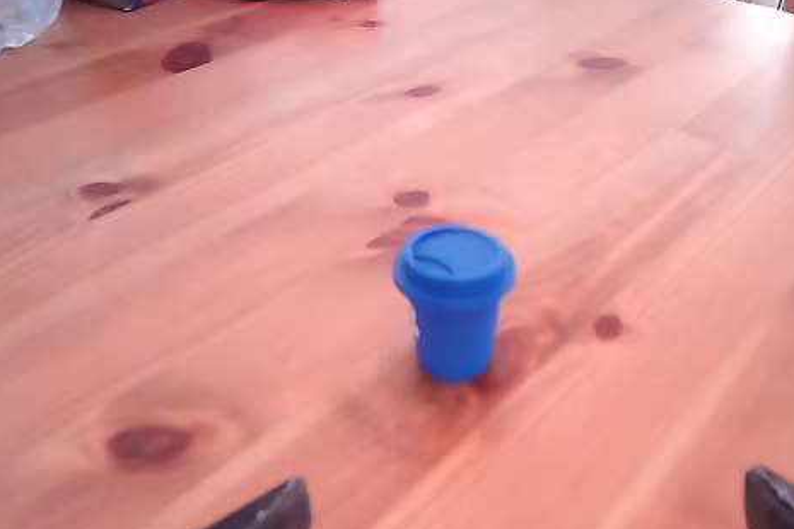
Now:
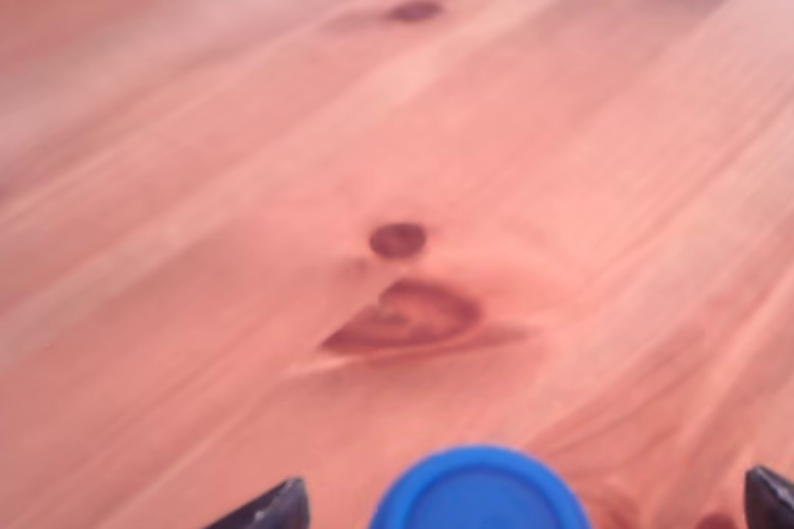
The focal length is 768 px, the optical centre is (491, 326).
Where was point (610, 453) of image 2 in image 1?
[543, 288]
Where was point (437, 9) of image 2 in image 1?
[437, 89]
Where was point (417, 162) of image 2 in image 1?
[423, 162]
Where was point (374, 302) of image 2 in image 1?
[398, 226]
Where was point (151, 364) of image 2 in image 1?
[263, 253]
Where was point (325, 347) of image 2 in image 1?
[367, 245]
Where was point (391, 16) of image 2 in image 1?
[407, 93]
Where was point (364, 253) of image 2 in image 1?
[390, 204]
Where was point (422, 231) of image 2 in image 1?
[427, 194]
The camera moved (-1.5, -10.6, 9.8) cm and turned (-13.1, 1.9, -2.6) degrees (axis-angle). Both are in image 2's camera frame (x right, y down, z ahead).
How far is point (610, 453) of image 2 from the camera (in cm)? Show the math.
In image 1: (543, 288)
Lens distortion: small
Corrected for the turn = (543, 288) rotated by (13.1, -1.9, 2.6) degrees = (525, 109)
Parallax in y = 109 - 453 = -344 px
Pixels from centre = 109 - 326 = -217 px
Depth = (focal length * move down - pixels from centre * move ahead) / parallax = (768 * (-10.6) - (-217) * 9.8) / (-344) = (-8140.8 - (-2126.6)) / (-344) = -6014.2 / (-344) = 17.5 cm
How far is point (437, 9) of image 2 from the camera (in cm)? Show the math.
In image 1: (437, 89)
Lens distortion: small
Corrected for the turn = (437, 89) rotated by (13.1, -1.9, 2.6) degrees = (420, -126)
Parallax in y = -126 - 9 = -135 px
Pixels from centre = -126 - 326 = -452 px
Depth = (focal length * move down - pixels from centre * move ahead) / parallax = (768 * (-10.6) - (-452) * 9.8) / (-135) = (-8140.8 - (-4429.6)) / (-135) = -3711.2 / (-135) = 27.5 cm
